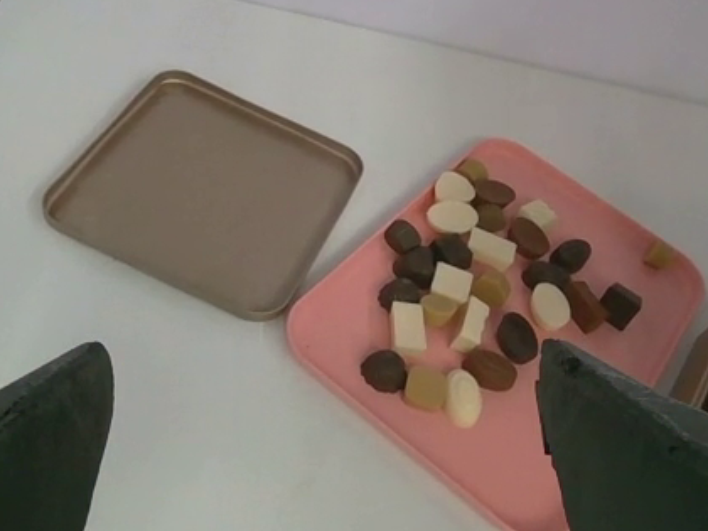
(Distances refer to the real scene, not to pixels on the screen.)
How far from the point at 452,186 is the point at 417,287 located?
106mm

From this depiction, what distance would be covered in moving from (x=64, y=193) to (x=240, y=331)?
0.534 ft

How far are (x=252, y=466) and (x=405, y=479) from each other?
9.3cm

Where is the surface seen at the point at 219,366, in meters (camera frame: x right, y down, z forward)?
(-0.085, 0.064, 0.453)

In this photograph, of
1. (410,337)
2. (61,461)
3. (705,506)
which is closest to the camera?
(705,506)

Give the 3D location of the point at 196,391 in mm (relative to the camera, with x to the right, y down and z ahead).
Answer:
(-96, 77, 438)

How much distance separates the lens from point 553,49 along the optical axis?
726 millimetres

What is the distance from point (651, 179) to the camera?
0.670 metres

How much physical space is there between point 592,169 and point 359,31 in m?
0.257

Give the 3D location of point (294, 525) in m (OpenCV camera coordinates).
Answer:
(-0.034, 0.146, 0.404)

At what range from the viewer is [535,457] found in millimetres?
463

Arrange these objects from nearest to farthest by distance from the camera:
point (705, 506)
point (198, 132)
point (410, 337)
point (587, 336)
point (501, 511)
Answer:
1. point (705, 506)
2. point (501, 511)
3. point (410, 337)
4. point (587, 336)
5. point (198, 132)

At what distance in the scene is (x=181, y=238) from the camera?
504 millimetres

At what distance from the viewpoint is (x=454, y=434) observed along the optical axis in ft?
1.507

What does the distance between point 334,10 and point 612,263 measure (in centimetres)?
35.0

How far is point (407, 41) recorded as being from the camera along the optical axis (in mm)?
716

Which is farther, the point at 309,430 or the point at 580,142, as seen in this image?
the point at 580,142

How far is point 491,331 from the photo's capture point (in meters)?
0.513

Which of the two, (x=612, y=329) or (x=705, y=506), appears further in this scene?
(x=612, y=329)

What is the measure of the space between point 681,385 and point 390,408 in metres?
0.210

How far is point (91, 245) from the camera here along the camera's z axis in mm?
479

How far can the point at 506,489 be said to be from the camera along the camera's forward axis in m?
0.446

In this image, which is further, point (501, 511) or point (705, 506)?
point (501, 511)
